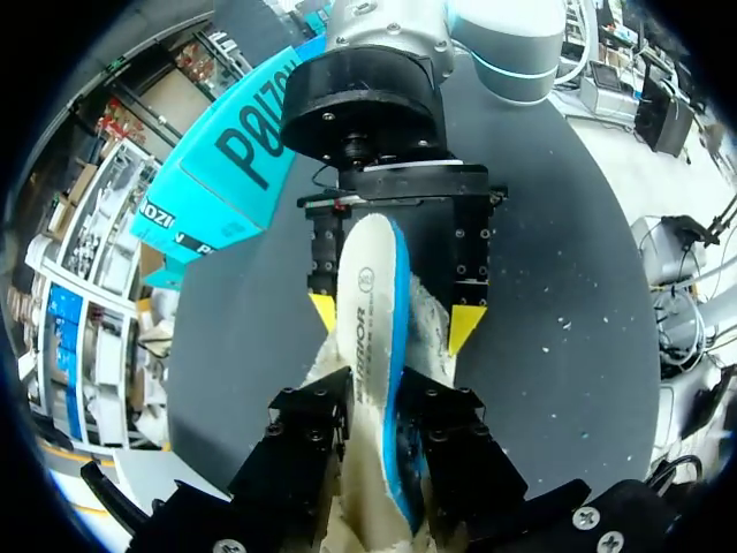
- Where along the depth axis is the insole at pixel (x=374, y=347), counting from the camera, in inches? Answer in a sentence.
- Its depth is about 4.3 inches.
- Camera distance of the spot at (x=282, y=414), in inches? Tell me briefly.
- About 2.9 inches.
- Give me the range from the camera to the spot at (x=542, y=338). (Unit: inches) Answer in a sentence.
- Its depth is about 5.6 inches.
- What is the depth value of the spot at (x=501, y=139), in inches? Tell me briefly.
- Estimated at 8.3 inches.
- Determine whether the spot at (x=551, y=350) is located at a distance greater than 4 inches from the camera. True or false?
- True.
